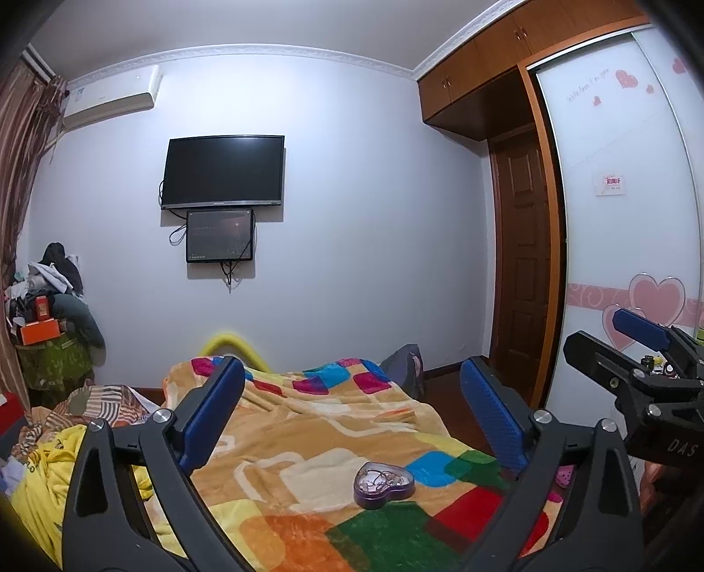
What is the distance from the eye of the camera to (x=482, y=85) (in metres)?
1.162

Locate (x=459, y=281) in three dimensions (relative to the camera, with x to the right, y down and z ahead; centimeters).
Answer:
(84.2, -1.8, 201.5)

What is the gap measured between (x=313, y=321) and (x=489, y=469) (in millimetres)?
1354

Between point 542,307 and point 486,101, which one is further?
point 542,307

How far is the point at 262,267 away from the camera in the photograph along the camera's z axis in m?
1.491

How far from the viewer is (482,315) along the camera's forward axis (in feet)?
7.077

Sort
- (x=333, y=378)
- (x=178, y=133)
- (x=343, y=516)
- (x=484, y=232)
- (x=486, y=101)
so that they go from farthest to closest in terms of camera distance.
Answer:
(x=484, y=232)
(x=486, y=101)
(x=178, y=133)
(x=333, y=378)
(x=343, y=516)

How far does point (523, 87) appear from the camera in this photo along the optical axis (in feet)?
3.400

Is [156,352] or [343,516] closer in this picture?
[343,516]

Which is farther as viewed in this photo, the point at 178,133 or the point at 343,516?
the point at 178,133

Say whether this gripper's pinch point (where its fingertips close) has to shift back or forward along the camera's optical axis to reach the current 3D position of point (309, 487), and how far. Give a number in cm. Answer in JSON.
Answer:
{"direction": "forward", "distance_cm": 23.2}

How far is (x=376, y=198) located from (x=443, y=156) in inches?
28.80

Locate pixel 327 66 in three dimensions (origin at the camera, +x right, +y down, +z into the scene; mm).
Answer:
(-180, -1583, 1497)

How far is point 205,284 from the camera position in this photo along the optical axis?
1382 mm

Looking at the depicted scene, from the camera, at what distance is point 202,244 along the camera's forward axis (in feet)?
4.240

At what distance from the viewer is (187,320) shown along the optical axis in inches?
53.28

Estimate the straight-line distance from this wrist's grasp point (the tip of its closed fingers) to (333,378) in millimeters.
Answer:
852

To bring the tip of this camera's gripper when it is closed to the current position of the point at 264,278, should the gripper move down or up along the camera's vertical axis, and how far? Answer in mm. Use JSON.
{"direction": "up", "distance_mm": 63}

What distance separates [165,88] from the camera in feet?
3.652

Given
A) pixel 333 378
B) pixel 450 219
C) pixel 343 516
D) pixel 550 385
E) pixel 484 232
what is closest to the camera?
pixel 343 516

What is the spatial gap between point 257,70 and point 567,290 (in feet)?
7.312

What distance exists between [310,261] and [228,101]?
1.195 metres

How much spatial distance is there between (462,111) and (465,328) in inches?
66.73

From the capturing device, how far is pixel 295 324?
158.6 cm

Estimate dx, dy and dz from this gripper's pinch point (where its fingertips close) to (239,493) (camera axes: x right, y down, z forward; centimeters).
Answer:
(-18.5, 30.9, 18.4)

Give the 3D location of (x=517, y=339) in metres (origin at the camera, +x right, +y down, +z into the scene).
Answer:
(1.306, 0.442, 1.831)

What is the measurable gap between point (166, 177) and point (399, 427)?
160.5 centimetres
